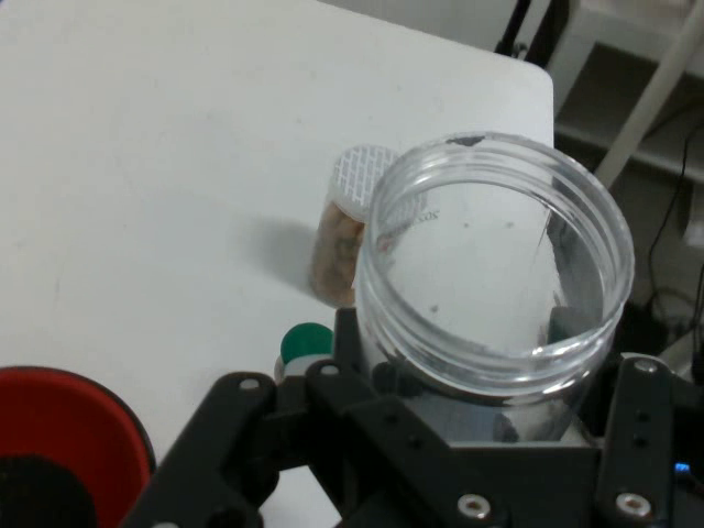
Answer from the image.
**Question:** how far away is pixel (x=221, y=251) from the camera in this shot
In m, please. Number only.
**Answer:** 0.542

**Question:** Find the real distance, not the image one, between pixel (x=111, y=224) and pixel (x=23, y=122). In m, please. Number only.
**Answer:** 0.141

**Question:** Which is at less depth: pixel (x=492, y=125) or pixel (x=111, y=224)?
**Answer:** pixel (x=111, y=224)

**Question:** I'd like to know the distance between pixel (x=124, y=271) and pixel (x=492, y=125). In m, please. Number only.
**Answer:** 0.415

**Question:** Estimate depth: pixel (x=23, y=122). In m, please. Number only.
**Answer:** 0.587

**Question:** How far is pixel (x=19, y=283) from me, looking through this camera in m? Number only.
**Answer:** 0.487

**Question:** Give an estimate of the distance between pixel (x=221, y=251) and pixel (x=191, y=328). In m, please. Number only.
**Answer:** 0.077

